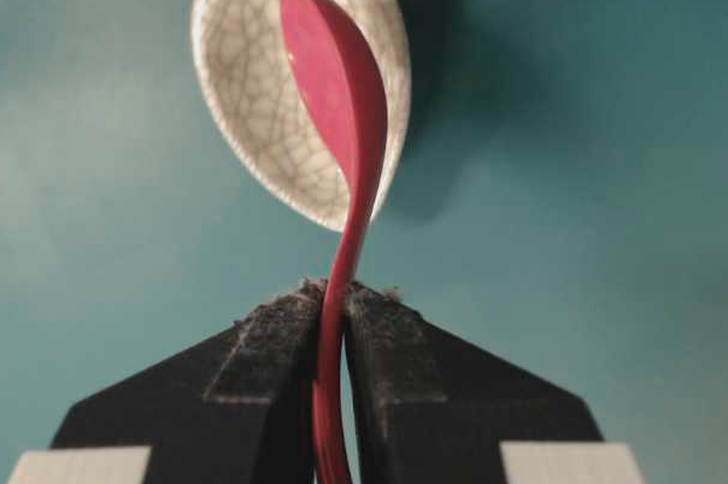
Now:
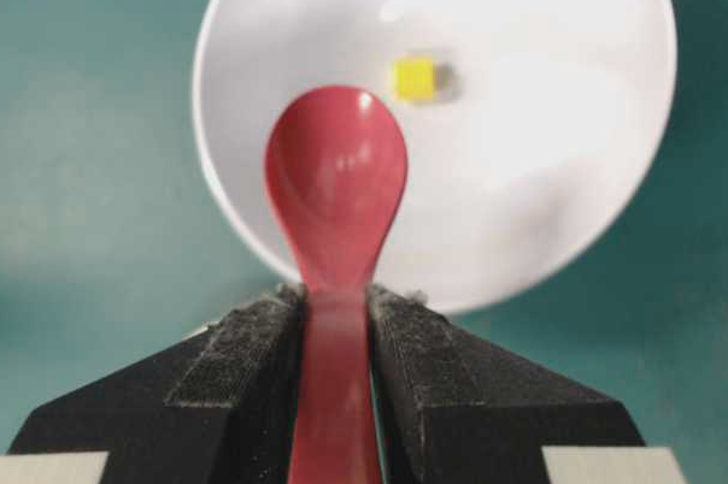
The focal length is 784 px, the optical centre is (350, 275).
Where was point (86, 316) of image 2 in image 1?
[59, 18]
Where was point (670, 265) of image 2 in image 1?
out of view
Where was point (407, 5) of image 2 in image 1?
out of view
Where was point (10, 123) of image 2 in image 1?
out of view
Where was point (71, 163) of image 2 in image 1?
out of view
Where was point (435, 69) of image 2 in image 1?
out of view
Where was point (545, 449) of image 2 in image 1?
on the gripper
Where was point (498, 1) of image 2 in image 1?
out of view
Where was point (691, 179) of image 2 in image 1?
out of view
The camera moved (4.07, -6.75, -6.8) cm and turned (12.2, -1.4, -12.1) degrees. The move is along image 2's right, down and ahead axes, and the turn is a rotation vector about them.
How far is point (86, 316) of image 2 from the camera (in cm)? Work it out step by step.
Same point in image 1: (59, 18)
Lens distortion: small
Without the rotation = (59, 18) rotated by (-12.2, 1.4, 12.1) degrees = (134, 144)
Parallax in y = 144 - 316 = -172 px
Pixels from centre = 144 - 275 = -131 px
Depth = (focal length × move down - pixels from centre × move ahead) / parallax = (784 × (-6.75) - (-131) × (-6.8)) / (-172) = (-5292 - 890.8) / (-172) = -6182.8 / (-172) = 35.9 cm
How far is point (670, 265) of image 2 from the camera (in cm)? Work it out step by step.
Same point in image 1: out of view, so can't triangulate
Depth by eye ≈ 28.7 cm
